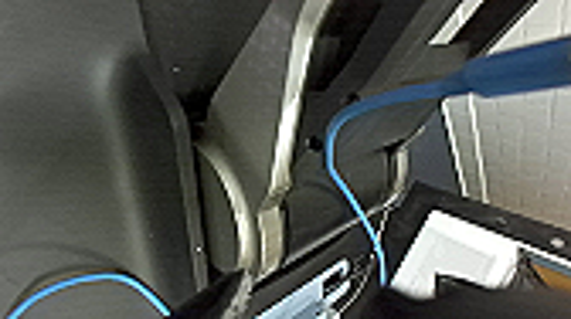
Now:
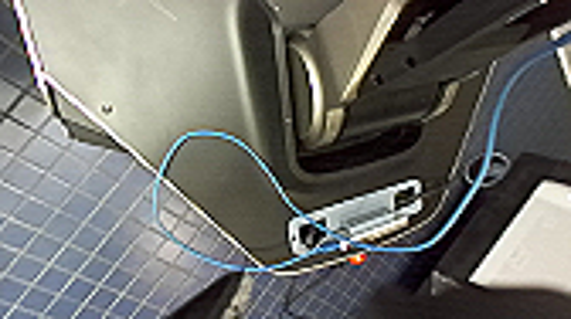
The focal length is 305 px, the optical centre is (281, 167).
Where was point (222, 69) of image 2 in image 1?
[86, 177]
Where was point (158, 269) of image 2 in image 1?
out of view
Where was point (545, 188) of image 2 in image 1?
[435, 218]
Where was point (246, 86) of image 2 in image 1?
[130, 198]
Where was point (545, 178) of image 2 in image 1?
[434, 208]
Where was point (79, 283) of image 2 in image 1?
out of view
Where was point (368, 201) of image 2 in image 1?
[295, 300]
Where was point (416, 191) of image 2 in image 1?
[344, 272]
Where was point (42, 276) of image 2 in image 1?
out of view
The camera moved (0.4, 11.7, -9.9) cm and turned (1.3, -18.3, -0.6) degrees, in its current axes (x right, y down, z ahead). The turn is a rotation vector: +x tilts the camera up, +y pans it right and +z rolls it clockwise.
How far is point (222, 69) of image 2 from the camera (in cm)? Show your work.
Same point in image 1: (86, 177)
Lens distortion: small
With the camera's turn undone = (86, 177) rotated by (-1.3, 18.3, 0.6) degrees = (203, 181)
Disparity in y = 181 - 69 = 112 px
Pixels from centre = 181 - 167 = 14 px
Depth = (focal length * move down - pixels from centre * move ahead) / disparity = (305 * 11.7 - 14 * (-9.9)) / 112 = (3568.5 - (-138.6)) / 112 = 3707.1 / 112 = 33.1 cm
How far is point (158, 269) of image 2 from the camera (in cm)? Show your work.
Same point in image 1: out of view, so can't triangulate
Depth by eye: about 68.1 cm
